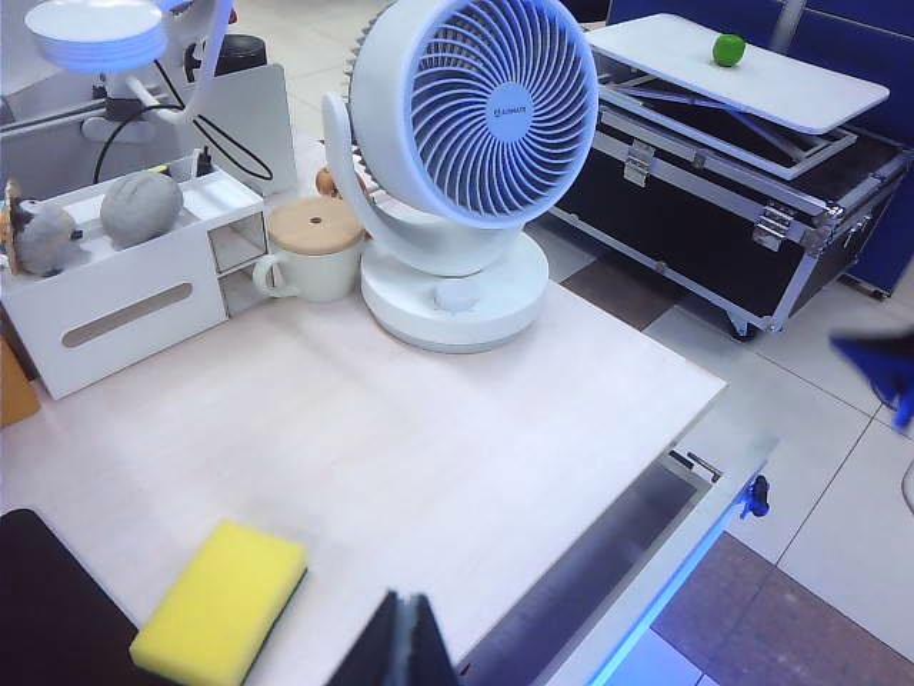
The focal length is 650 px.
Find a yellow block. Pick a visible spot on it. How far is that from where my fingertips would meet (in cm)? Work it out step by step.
Where the fingertips would meet: pixel (405, 604), depth ≈ 9.5 cm
Yellow block: pixel (207, 629), depth ≈ 41.7 cm
Forward = object depth − fingertip depth = 41.7 − 9.5 = 32.2 cm
Right of the fingertips ≈ -15.8 cm
Down from the fingertips ≈ 14.4 cm
Distance = √(forward² + right² + down²) = √(32.2² + (-15.8)² + 14.4²) = 38.7 cm
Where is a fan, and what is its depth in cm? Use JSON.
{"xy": [471, 113], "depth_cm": 52.4}
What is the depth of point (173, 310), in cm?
62.5
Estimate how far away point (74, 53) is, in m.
0.320
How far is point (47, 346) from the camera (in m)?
0.551
